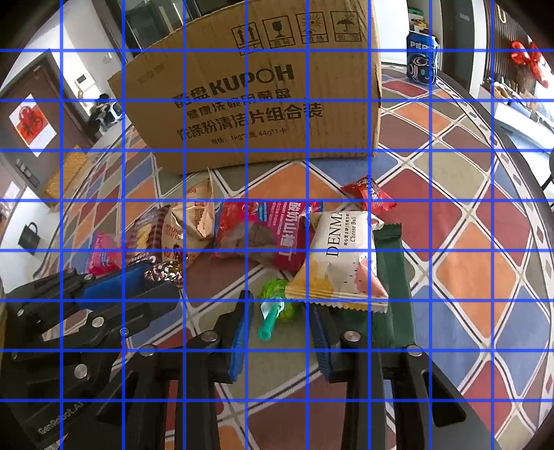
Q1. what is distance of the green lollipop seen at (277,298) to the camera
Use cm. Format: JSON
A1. {"estimate_cm": 10.7}

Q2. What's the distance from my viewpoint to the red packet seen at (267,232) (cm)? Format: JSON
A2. {"estimate_cm": 13.7}

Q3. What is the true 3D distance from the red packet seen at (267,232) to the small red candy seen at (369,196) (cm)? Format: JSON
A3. {"estimate_cm": 7.3}

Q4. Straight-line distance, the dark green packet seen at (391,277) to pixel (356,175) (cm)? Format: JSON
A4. {"estimate_cm": 9.4}

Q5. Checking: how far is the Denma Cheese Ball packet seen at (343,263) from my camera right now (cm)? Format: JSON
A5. {"estimate_cm": 9.4}

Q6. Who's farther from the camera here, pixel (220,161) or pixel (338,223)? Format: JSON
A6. {"estimate": "pixel (220,161)"}

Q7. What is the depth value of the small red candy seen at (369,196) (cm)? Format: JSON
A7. {"estimate_cm": 13.3}

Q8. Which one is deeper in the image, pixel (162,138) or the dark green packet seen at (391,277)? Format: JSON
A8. {"estimate": "pixel (162,138)"}

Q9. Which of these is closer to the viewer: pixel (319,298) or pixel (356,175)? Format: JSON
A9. {"estimate": "pixel (319,298)"}

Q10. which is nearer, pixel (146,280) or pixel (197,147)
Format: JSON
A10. {"estimate": "pixel (146,280)"}

